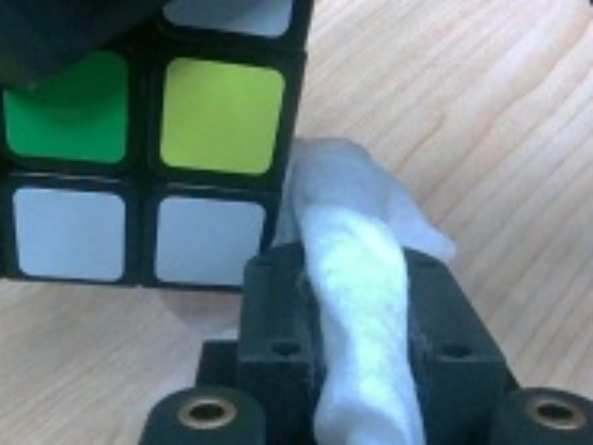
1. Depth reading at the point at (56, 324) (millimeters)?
181
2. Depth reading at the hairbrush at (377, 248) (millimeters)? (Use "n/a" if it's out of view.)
n/a
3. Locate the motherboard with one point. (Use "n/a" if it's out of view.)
n/a
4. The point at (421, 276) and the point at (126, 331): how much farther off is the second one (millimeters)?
85
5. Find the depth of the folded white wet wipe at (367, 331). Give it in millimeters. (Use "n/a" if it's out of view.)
81
